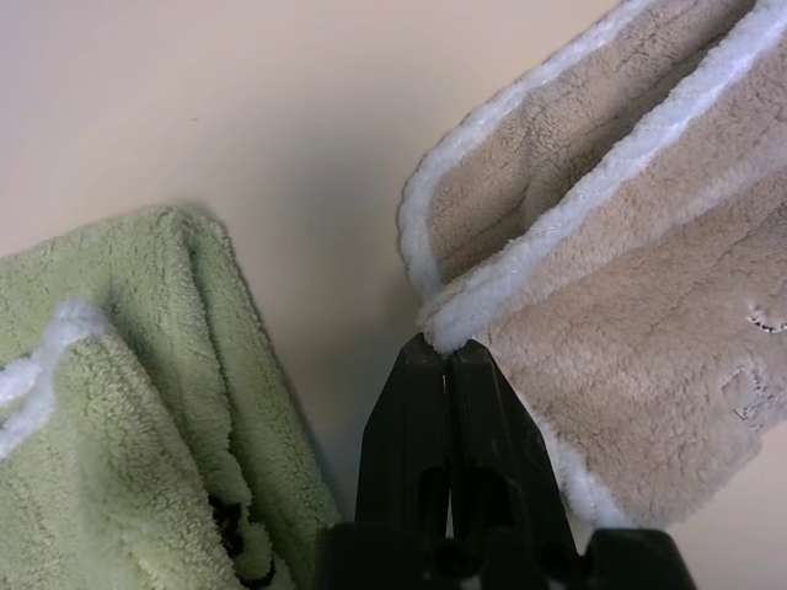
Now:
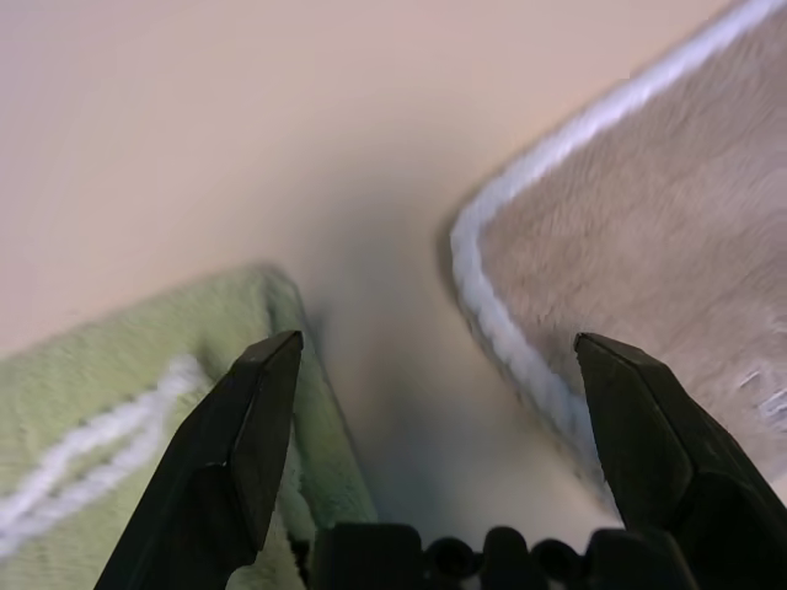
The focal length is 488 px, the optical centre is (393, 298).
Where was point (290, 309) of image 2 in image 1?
[215, 247]
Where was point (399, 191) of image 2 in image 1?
[333, 112]
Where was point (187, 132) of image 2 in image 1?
[87, 49]
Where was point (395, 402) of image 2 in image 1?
[336, 346]
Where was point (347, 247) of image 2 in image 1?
[277, 178]
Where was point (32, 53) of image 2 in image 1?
out of view
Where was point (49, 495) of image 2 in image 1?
out of view
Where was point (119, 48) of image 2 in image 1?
out of view
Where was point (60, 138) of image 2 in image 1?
out of view
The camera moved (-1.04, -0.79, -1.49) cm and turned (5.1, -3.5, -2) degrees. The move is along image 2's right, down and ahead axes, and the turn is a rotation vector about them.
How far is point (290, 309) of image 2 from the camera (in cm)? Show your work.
In image 1: (215, 247)
Lens distortion: small
Without the rotation = (215, 247) rotated by (-5.1, 3.5, 2) degrees = (250, 286)
Shift in x = 250 − 290 = -40 px
Pixels from centre = 250 − 393 = -143 px
Depth = (focal length × move right − pixels from centre × move ahead) ÷ shift = (488 × (-1.04) − (-143) × (-1.49)) ÷ (-40) = (-507.52 − 213.07) ÷ (-40) = -720.59 ÷ (-40) = 18.0 cm
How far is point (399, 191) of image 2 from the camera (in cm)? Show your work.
In image 1: (333, 112)
Lens distortion: small
Without the rotation = (333, 112) rotated by (-5.1, 3.5, 2) degrees = (370, 160)
Shift in y = 160 − 191 = -31 px
Pixels from centre = 160 − 298 = -138 px
Depth = (focal length × move down − pixels from centre × move ahead) ÷ shift = (488 × (-0.79) − (-138) × (-1.49)) ÷ (-31) = (-385.52 − 205.62) ÷ (-31) = -591.14 ÷ (-31) = 19.1 cm
